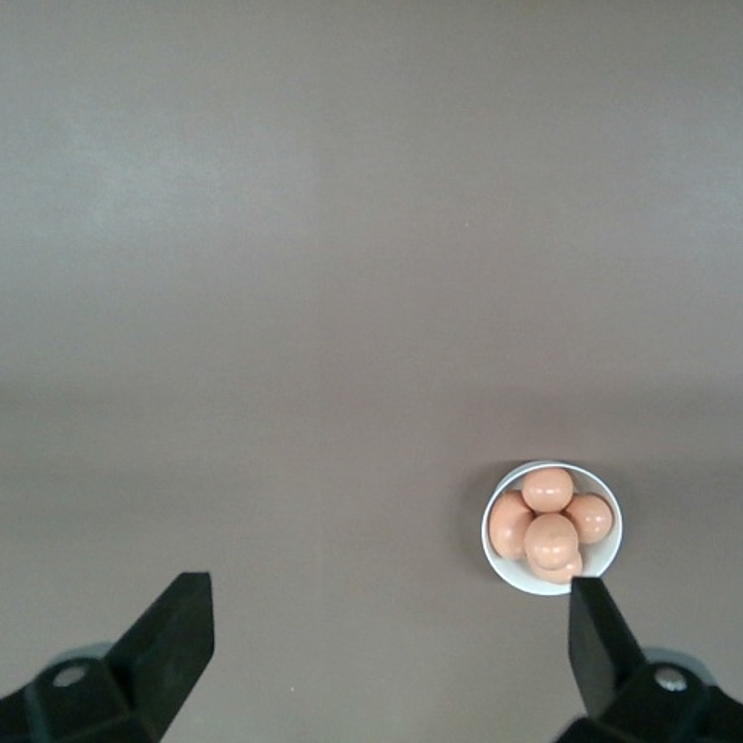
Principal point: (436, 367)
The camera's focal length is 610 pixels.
Query: in camera coordinates (x right, y down, z forward), what is the position of the orange-brown egg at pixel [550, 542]? use centimetres.
Result: (9.0, 13.9, 48.4)
